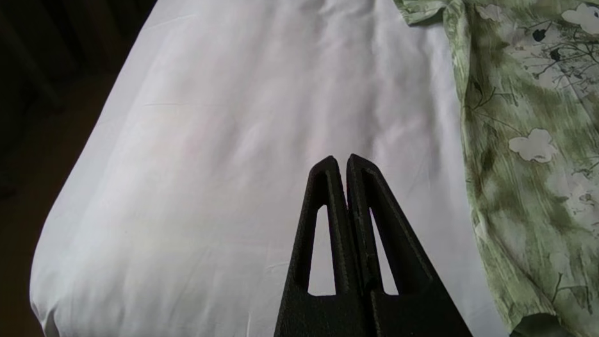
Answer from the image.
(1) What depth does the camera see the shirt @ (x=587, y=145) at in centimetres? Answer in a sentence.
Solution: Its depth is about 39.5 centimeters.
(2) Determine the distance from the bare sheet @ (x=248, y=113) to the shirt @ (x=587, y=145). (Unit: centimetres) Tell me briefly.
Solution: Straight line: 32.9 centimeters.
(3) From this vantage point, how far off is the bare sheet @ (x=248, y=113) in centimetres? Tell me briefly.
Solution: 40.7 centimeters, roughly.
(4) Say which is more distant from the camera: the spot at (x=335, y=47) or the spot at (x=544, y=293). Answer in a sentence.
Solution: I'd go with the spot at (x=335, y=47).
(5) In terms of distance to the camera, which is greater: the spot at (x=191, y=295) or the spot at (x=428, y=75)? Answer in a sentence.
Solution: That's the spot at (x=428, y=75).
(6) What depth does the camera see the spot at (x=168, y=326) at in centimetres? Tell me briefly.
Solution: 28.7 centimeters from the camera.
